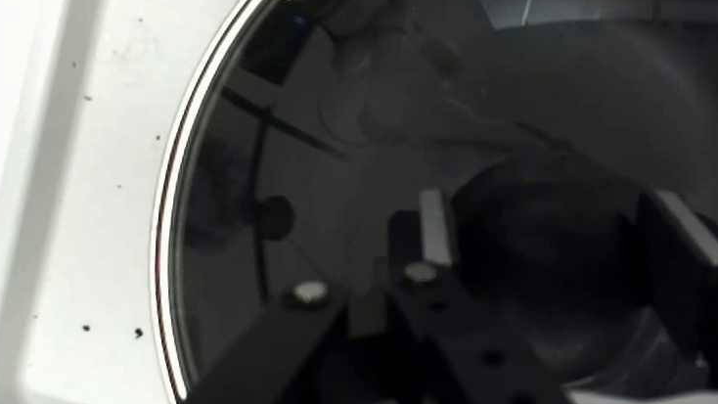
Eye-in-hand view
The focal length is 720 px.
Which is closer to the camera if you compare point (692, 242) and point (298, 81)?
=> Point (692, 242)
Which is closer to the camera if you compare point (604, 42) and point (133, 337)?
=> Point (604, 42)
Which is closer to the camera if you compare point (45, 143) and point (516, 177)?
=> Point (516, 177)
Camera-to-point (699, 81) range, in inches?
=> Approx. 7.7 inches
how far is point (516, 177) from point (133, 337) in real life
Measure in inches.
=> Approx. 10.2 inches
